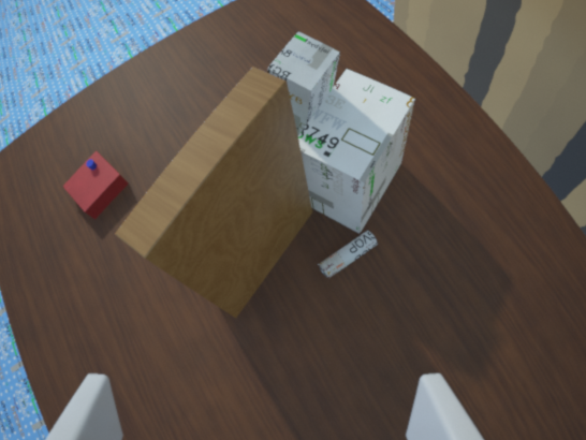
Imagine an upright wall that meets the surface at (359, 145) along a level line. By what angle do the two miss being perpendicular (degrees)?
0°

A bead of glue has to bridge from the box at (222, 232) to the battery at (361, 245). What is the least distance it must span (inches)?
1.6 inches

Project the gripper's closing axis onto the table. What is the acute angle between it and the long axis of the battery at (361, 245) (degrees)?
33°

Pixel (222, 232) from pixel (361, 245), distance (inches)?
7.2 inches

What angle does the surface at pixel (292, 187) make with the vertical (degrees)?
0°

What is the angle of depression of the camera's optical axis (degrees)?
68°

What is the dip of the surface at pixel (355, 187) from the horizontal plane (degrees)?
90°

